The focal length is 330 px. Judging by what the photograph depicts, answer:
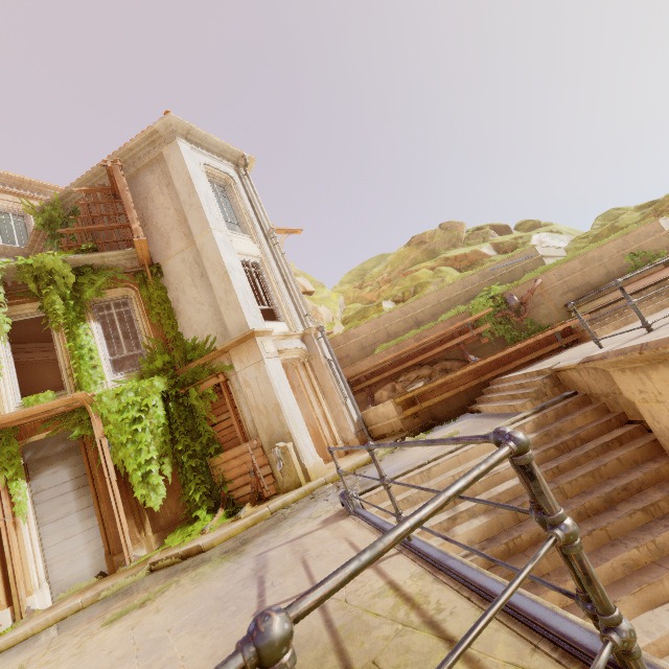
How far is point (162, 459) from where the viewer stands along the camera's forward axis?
31.0ft

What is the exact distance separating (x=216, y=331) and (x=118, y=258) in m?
4.24

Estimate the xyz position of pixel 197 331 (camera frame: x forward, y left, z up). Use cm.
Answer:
(1082, 445, 8)

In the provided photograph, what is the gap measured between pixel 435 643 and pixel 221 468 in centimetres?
896

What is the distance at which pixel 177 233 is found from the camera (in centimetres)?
1156

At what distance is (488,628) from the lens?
1.85 m

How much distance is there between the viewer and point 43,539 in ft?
27.3

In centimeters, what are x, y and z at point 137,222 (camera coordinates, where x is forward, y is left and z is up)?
(1073, 632, 360)

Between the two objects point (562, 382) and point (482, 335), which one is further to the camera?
point (482, 335)

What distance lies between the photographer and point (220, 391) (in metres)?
10.3

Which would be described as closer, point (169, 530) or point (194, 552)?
point (194, 552)

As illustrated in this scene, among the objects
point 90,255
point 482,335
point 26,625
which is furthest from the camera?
point 482,335

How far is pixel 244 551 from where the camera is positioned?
5703 millimetres

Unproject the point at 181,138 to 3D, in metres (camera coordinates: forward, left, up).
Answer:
(12.10, 5.54, 7.09)

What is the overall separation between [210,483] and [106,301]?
6.86 meters

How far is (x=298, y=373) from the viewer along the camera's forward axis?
1217cm

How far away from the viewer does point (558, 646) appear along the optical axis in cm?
156

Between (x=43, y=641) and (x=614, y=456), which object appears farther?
(x=43, y=641)

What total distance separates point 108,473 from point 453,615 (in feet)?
32.7

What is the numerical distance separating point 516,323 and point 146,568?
13299 mm

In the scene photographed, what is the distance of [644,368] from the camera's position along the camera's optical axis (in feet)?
14.7

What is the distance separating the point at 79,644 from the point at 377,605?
504 centimetres

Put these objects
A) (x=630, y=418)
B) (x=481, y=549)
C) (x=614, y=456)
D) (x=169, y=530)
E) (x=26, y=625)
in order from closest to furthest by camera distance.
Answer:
(x=481, y=549) → (x=614, y=456) → (x=630, y=418) → (x=26, y=625) → (x=169, y=530)
